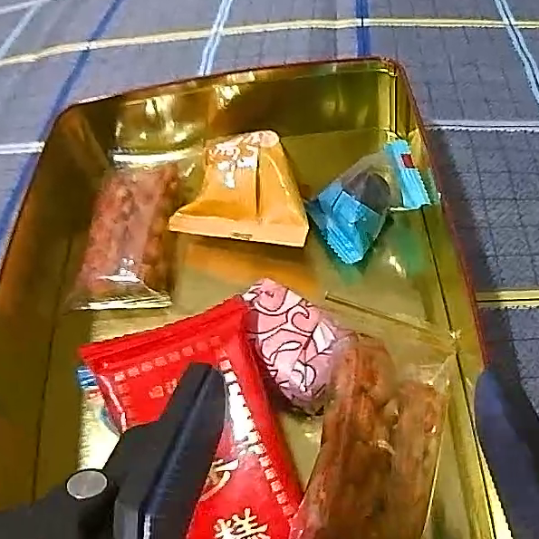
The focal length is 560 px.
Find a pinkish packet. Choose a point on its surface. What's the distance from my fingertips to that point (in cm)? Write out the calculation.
Where the fingertips would meet: pixel (349, 377), depth ≈ 13.1 cm
Pinkish packet: pixel (291, 334), depth ≈ 19.6 cm
Forward = object depth − fingertip depth = 19.6 − 13.1 = 6.5 cm
Right of the fingertips ≈ -2.1 cm
Down from the fingertips ≈ 0.2 cm
Total distance = √(forward² + right² + down²) = √(6.5² + (-2.1)² + 0.2²) = 6.8 cm
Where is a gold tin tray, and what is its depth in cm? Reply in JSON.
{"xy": [34, 428], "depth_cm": 19.3}
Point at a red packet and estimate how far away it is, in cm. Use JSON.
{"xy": [251, 497], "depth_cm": 16.3}
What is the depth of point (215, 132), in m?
0.28
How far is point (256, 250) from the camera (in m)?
0.25
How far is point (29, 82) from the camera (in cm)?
35.9
